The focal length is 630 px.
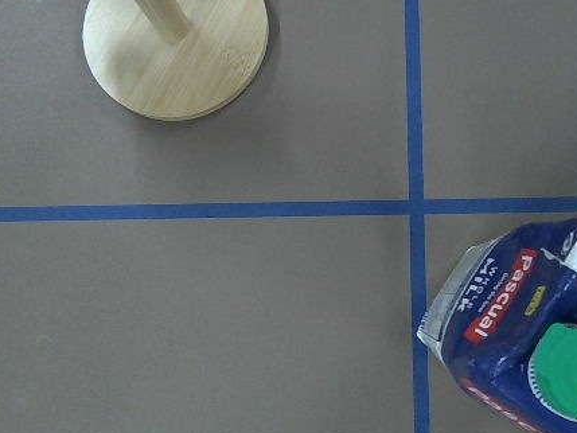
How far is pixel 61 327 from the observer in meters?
0.434

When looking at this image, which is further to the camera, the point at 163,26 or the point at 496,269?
the point at 163,26

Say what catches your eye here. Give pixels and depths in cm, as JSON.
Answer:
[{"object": "milk", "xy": [573, 354], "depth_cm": 20.8}]

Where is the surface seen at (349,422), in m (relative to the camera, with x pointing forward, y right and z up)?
(0.403, 0.039, -0.134)

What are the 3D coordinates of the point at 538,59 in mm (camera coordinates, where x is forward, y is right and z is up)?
(420, 172, 108)

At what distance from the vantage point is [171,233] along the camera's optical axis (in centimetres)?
43.4

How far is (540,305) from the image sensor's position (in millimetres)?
213

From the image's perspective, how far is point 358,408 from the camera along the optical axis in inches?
15.87

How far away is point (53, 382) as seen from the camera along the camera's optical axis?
16.90 inches

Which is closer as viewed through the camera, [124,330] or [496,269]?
[496,269]

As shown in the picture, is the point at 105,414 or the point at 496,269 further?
the point at 105,414

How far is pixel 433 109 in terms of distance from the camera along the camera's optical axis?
424 millimetres

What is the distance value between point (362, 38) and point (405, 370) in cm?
22.9

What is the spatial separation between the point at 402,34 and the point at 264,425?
281mm

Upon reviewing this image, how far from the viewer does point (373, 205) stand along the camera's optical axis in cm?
42.0

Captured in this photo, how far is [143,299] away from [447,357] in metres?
0.228

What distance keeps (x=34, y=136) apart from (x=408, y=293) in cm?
28.2

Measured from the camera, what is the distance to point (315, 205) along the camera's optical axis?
42.4 cm
